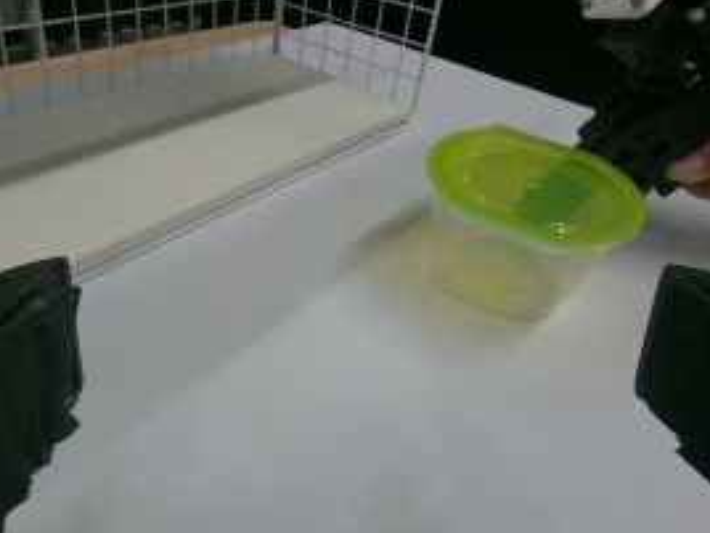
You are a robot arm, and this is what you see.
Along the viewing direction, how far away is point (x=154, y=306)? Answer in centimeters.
About 26.0 centimeters.
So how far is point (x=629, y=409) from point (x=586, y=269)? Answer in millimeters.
66 millimeters or so.
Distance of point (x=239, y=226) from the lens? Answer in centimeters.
Looks like 32.4 centimeters.
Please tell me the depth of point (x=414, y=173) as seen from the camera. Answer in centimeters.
41.7 centimeters, roughly.
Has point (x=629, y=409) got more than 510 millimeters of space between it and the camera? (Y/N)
N
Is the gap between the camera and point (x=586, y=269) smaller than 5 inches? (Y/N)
N
